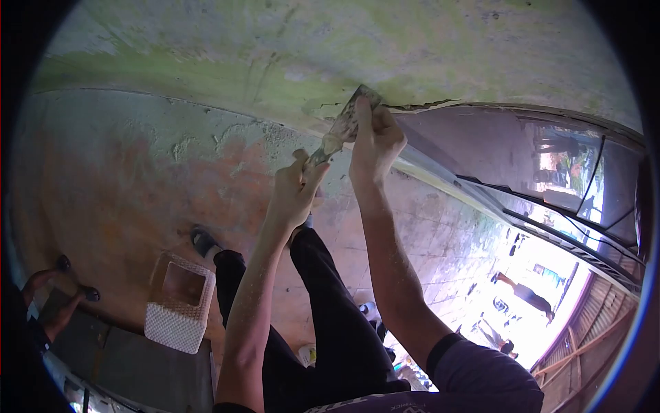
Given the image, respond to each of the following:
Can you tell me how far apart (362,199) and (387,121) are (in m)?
0.117

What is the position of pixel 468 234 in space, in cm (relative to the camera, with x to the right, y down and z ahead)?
(145.5, 27.8, 186.4)

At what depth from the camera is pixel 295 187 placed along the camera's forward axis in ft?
0.983

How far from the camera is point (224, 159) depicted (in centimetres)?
83.3

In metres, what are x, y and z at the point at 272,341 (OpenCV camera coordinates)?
(-0.184, 0.424, 0.557)

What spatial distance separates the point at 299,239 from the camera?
942 mm

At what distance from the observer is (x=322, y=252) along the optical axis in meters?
0.812

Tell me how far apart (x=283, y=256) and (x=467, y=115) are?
3.415ft

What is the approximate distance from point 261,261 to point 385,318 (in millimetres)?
231

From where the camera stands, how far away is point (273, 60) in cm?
23.5

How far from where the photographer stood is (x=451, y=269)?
192.2cm

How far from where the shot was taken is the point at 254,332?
28.0cm

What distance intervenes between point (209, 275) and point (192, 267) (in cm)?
9.6

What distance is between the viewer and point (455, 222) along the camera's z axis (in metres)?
1.673

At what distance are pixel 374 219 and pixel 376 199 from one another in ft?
0.107

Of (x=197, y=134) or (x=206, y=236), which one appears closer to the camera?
(x=197, y=134)

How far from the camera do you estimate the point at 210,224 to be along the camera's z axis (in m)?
0.876

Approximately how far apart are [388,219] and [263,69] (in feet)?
1.010

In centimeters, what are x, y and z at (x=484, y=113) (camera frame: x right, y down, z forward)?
(21.2, -13.0, 21.0)
